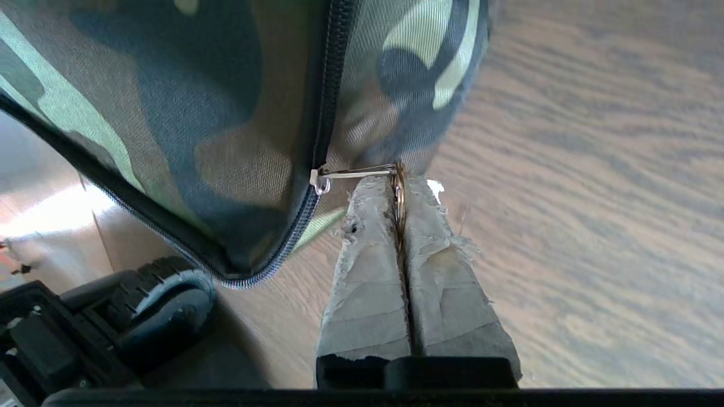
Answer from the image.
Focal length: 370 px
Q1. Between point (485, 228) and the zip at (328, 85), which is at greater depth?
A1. point (485, 228)

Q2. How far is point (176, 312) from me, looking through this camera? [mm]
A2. ~531 millimetres

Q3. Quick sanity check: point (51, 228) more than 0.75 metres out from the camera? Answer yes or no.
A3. yes

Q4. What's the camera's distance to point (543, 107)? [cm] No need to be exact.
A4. ~23 centimetres

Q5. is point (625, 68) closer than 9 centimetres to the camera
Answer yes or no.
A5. no

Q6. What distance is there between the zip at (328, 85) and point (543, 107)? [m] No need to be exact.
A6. ~0.16 metres

